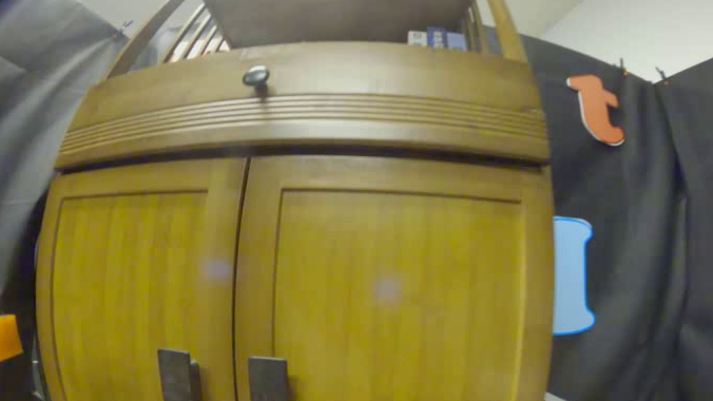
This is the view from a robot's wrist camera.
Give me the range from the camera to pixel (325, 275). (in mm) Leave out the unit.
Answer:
278
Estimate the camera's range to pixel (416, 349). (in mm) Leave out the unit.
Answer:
255
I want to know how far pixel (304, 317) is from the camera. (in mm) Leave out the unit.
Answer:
268
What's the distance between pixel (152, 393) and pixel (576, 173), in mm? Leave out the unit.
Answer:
978
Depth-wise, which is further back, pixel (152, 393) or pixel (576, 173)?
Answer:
pixel (576, 173)
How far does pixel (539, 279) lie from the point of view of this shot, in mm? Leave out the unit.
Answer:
265
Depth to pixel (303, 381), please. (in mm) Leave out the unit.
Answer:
250
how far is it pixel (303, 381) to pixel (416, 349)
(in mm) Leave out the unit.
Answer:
105
